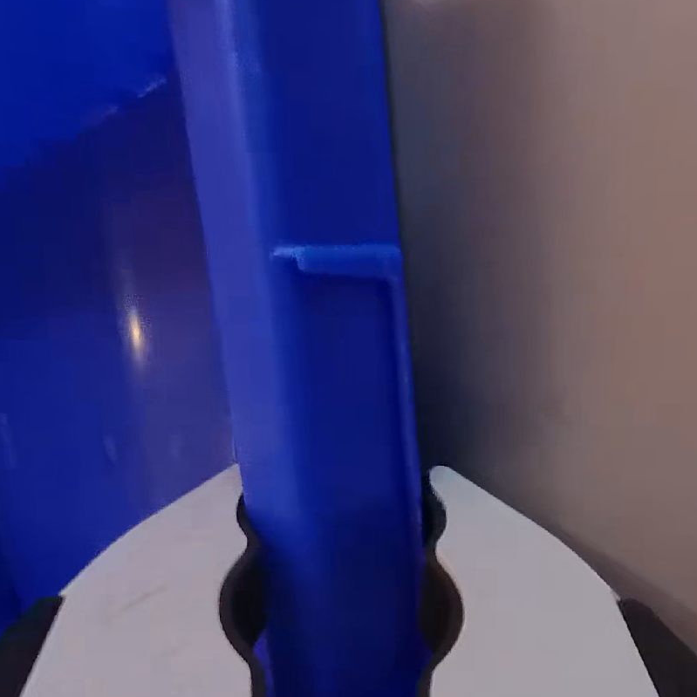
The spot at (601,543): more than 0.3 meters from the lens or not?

Nope

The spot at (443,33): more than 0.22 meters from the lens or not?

Nope

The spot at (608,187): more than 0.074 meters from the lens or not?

Yep

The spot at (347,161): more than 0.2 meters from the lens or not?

Nope

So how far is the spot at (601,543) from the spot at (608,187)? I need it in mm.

59 millimeters

